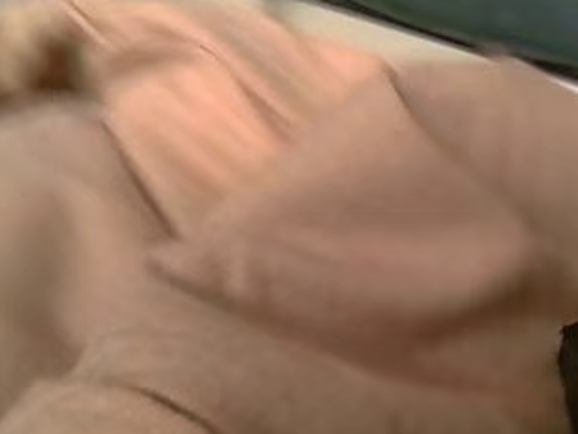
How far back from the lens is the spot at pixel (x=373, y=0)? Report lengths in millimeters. Its depth is about 502 mm.
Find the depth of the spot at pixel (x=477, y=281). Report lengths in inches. About 4 in from the camera.
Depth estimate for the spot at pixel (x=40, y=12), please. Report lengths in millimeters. 164 mm, roughly.
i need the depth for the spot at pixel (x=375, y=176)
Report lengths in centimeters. Somewhere near 11 cm.
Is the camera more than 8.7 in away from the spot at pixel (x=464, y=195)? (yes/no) no
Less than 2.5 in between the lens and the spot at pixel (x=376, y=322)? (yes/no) no
